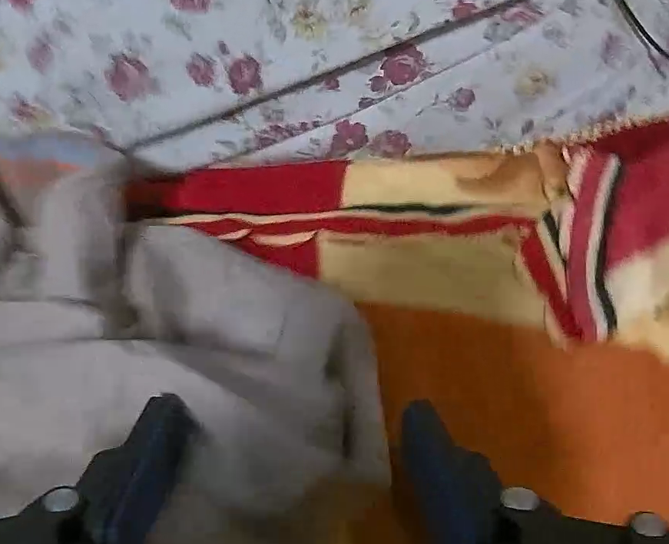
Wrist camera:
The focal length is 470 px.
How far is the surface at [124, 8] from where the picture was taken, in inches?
8.3
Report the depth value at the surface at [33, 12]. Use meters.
0.206
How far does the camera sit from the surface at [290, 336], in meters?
0.157
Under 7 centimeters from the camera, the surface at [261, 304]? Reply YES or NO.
NO
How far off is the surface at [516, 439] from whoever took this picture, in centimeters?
16.2
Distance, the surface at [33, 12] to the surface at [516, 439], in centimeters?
32.8
